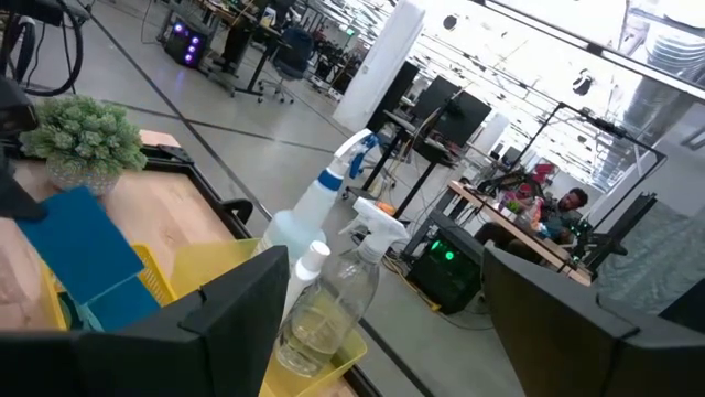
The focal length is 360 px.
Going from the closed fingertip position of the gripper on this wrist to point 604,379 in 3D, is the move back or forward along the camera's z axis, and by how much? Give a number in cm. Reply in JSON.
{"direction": "back", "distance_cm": 4.8}

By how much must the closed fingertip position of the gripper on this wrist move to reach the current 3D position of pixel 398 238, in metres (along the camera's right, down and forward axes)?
(0.048, 0.030, 0.342)

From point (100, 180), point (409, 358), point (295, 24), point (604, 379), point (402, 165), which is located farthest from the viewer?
point (295, 24)

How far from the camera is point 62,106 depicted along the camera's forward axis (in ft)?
1.660

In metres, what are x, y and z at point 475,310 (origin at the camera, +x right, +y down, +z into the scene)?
(1.140, 1.010, 3.280)

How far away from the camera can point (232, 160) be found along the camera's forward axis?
3.233m

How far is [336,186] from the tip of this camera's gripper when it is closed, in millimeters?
377

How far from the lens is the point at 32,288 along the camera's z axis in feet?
1.318

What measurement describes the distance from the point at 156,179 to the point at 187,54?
4924 millimetres

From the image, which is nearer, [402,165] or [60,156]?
[60,156]

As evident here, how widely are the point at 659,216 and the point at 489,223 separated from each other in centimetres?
288.8

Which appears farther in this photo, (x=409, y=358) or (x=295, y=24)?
(x=295, y=24)

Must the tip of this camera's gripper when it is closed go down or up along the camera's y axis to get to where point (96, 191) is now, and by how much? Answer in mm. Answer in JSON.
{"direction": "up", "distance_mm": 33}

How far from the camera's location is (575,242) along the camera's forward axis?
3.034 metres

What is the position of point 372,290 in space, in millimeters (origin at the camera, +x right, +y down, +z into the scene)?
(28, 117, 467)

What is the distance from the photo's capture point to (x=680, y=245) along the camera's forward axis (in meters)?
4.245

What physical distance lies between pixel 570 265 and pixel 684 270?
9.549 feet

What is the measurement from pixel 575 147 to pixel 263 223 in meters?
3.484

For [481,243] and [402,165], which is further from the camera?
[402,165]

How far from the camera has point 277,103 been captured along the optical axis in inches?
223.23

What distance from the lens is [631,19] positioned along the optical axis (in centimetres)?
380.0

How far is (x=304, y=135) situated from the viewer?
16.545 ft

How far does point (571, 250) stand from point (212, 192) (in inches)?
122.53

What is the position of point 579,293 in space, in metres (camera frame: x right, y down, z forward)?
(0.047, 0.019, 0.073)

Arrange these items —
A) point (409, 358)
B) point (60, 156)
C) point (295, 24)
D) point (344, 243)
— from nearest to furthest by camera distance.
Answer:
point (60, 156), point (409, 358), point (344, 243), point (295, 24)

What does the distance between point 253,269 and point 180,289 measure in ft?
1.482

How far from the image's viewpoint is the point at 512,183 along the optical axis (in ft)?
9.988
